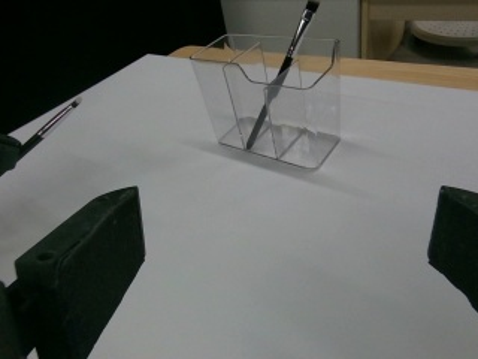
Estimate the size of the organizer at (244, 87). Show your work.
Physical span ≈ 13.2 cm
Edges: (205, 101), (339, 101)
Span in pixels = 339 - 205 = 134 px
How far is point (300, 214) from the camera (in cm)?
27.1
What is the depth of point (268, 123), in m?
0.297
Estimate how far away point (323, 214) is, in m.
0.266
